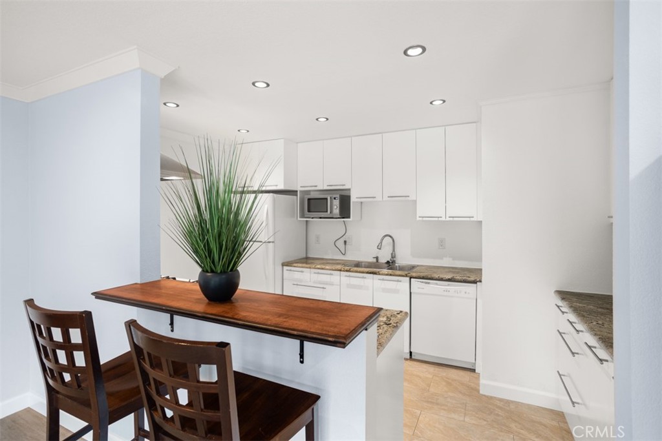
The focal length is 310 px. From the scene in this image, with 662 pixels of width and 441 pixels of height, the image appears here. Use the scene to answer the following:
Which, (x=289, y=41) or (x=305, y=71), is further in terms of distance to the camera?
(x=305, y=71)

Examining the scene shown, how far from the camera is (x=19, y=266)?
2.40 meters

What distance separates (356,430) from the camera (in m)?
1.23

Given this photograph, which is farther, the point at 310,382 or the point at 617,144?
the point at 310,382

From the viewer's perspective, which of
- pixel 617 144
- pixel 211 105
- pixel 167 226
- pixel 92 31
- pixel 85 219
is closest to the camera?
pixel 617 144

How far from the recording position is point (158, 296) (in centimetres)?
150

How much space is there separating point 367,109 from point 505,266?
180 cm

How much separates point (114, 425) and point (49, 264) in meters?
1.25

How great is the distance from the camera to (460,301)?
9.98 feet

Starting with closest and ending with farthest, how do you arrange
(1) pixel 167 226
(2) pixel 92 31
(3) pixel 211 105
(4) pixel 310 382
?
1. (4) pixel 310 382
2. (2) pixel 92 31
3. (3) pixel 211 105
4. (1) pixel 167 226

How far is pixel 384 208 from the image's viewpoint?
4020 mm

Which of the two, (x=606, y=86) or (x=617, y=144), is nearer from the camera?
(x=617, y=144)

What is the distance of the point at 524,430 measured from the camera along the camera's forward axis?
2.18 m

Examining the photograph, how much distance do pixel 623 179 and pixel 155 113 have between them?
230 cm

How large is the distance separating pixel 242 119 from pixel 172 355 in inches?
106

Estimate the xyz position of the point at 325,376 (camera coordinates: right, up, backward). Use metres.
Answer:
(-0.02, -0.64, -1.29)

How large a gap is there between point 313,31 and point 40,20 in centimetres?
135

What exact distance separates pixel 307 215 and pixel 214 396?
2937 millimetres

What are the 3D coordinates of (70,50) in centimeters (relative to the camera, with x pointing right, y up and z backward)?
(-151, 99, -182)

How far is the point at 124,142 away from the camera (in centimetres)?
193

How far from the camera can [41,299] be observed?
2381 mm

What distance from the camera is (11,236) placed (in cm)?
236

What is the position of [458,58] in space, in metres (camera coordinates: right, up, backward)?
(0.78, 0.99, -1.92)
